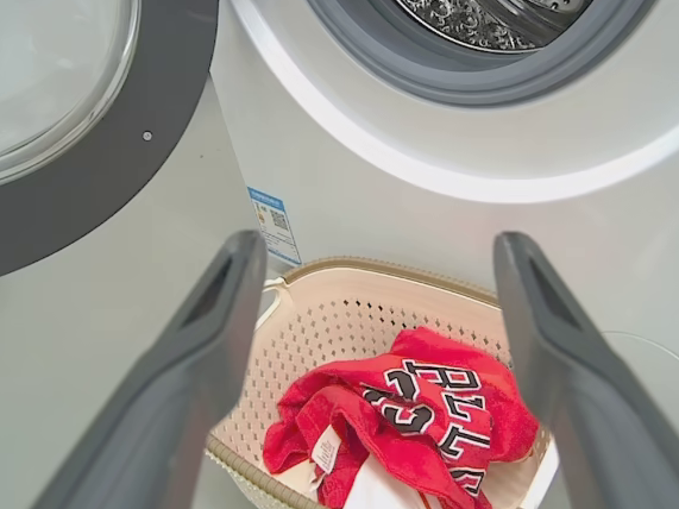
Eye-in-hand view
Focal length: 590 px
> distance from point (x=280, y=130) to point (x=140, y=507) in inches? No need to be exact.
23 inches
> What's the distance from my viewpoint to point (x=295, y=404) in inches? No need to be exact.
24 inches
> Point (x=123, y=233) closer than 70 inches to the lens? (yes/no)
Yes
